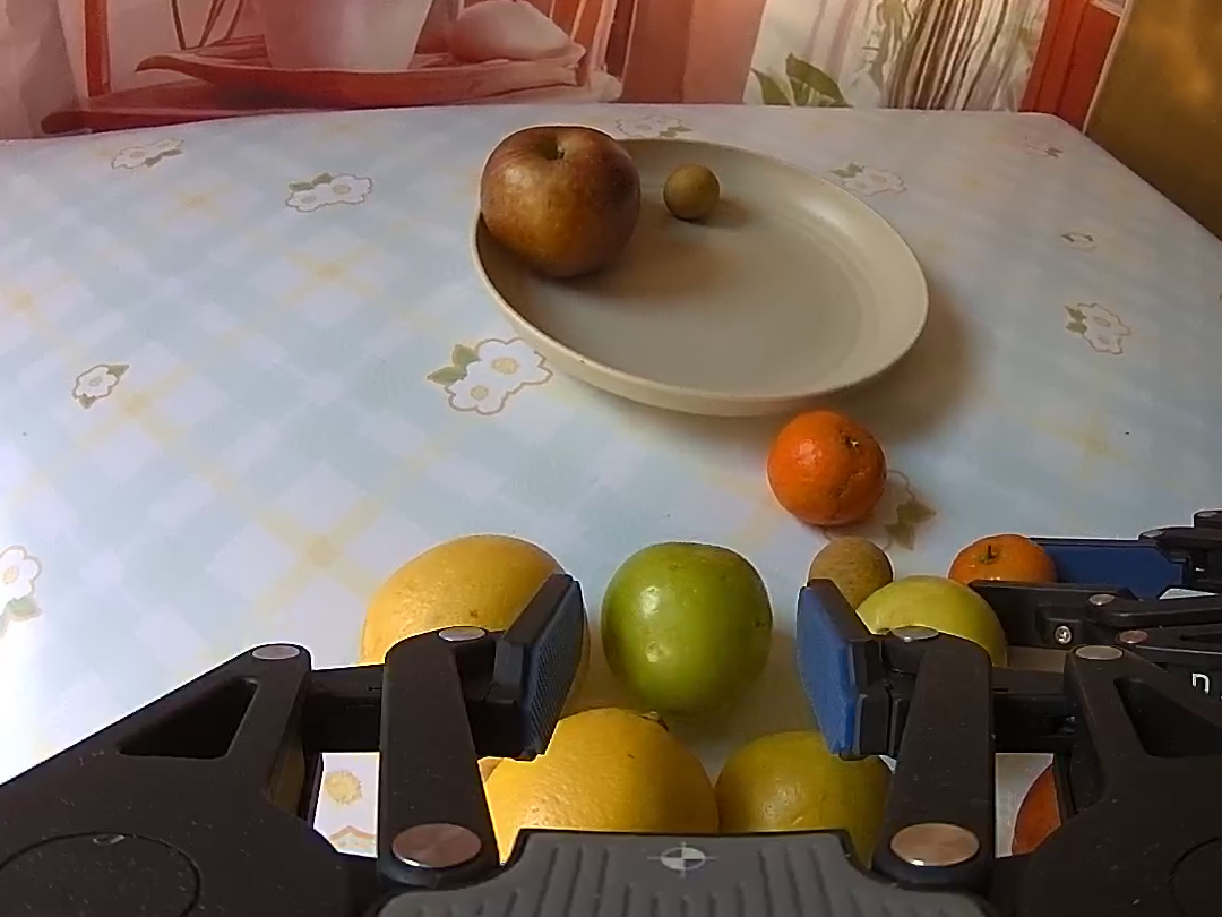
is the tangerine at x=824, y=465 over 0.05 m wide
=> No
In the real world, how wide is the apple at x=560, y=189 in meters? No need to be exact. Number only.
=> 0.06
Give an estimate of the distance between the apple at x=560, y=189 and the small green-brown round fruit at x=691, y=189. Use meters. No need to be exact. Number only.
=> 0.10
